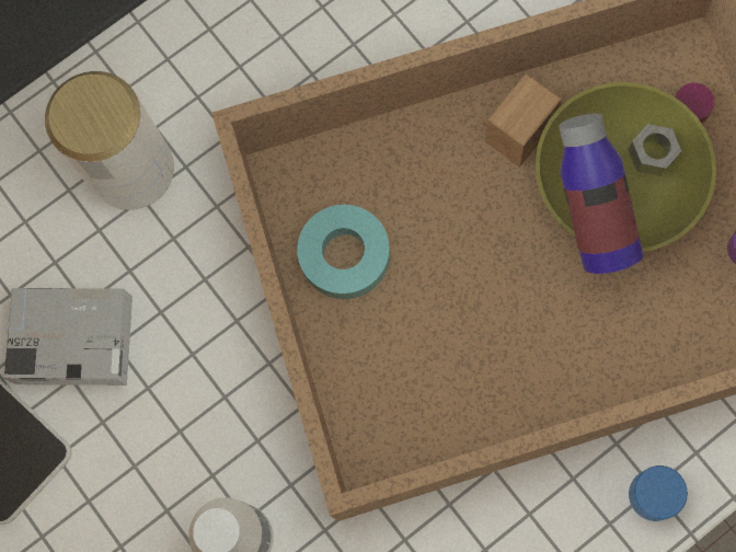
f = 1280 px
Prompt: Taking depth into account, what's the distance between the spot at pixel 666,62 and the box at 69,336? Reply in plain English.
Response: About 0.500 meters apart.

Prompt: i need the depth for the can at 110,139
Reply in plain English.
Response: The can at 110,139 sits about 0.873 meters away.

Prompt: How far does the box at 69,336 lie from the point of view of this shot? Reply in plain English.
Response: Estimated at 0.939 meters.

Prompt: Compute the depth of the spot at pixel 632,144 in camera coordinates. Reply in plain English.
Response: Depth: 0.941 meters.

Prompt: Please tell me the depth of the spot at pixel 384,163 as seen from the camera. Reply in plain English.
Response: The depth is 0.984 meters.

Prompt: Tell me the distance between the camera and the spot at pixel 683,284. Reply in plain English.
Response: About 0.948 meters from the camera.

